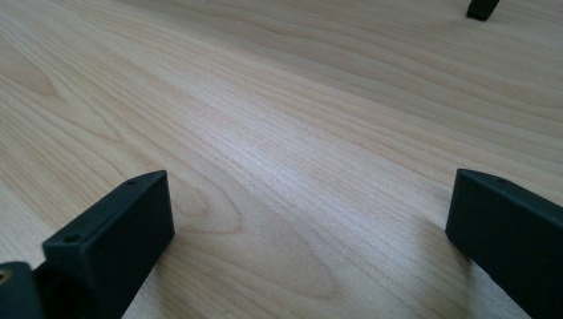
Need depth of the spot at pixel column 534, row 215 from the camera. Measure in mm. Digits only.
67

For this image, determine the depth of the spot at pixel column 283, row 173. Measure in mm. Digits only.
146

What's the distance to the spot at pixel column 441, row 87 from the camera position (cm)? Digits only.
18.7

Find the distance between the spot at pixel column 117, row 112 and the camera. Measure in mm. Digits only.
173

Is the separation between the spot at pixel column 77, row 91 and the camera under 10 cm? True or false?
False

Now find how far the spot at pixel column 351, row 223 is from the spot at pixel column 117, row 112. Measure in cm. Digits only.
14.8

